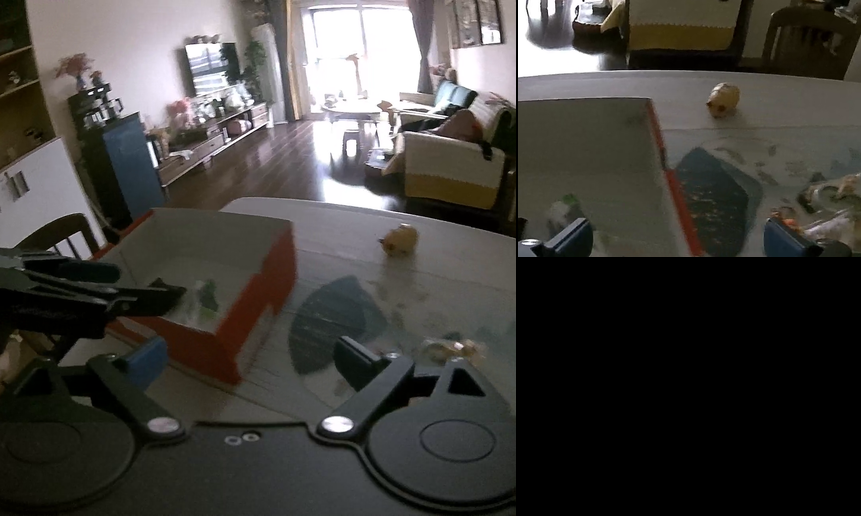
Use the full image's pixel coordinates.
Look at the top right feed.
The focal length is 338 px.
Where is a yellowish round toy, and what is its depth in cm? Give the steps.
Position in the image: (723, 99)
Opposite edges: (717, 118), (729, 83)
Span in the image = √((729 − 717)² + (118 − 83)²) = 37 px
True span ≈ 6.4 cm
Distance from the camera = focal length × true span / span in the image = 338 × 6.4 / 37 = 58.5 cm
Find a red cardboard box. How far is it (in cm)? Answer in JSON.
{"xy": [539, 185], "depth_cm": 40.0}
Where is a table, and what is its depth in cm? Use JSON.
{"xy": [817, 114], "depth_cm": 63.4}
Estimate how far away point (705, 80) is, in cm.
66.1
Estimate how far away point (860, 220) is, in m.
0.40
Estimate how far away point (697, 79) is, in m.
0.66
